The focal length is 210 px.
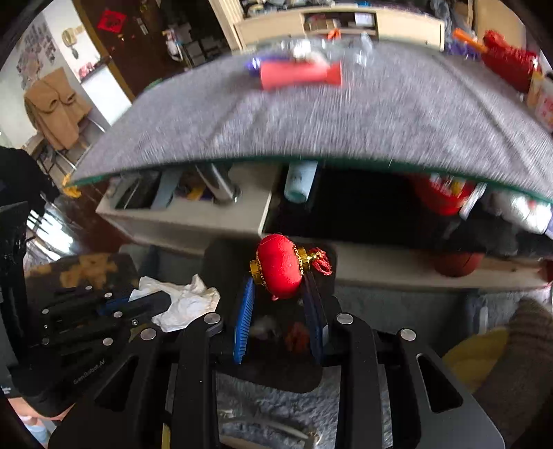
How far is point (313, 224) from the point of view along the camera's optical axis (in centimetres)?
30.5

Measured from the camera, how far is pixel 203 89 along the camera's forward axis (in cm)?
28.4

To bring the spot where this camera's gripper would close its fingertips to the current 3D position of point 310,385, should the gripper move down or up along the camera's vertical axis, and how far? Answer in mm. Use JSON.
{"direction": "down", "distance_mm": 137}

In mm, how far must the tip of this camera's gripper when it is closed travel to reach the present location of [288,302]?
328

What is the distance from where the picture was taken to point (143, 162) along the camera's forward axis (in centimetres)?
20.1

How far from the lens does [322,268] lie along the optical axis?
4.76 inches

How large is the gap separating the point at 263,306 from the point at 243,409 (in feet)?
0.860

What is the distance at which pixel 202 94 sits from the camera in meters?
0.268

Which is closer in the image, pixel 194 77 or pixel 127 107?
pixel 194 77

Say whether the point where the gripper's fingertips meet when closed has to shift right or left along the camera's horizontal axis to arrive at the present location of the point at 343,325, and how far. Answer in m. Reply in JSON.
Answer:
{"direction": "right", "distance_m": 0.025}

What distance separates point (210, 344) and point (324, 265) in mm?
78

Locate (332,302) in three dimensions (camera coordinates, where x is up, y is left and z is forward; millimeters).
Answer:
(-35, -26, 92)

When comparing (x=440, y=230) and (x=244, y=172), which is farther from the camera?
(x=244, y=172)

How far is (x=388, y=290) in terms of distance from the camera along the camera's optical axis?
0.411 meters

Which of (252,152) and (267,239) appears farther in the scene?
(252,152)

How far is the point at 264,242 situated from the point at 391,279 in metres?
0.366

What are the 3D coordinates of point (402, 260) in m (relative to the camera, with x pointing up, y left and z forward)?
(-0.065, -0.250, 0.366)

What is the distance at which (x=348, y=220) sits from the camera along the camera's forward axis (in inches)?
11.60

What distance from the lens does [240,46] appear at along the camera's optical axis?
1.129 meters

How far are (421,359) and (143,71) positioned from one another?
258.5 centimetres

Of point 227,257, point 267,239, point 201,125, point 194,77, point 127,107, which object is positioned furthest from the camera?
point 127,107

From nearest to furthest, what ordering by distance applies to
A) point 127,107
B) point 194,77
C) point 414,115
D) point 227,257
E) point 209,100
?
point 414,115 → point 209,100 → point 227,257 → point 194,77 → point 127,107

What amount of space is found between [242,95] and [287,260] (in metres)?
0.215

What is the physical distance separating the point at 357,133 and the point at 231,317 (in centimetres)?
14.3

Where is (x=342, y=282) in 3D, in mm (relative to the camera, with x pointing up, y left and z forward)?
(-118, -142, 431)

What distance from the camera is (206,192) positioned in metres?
0.367

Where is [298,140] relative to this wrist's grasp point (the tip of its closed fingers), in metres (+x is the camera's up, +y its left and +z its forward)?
(0.100, -0.015, 0.018)
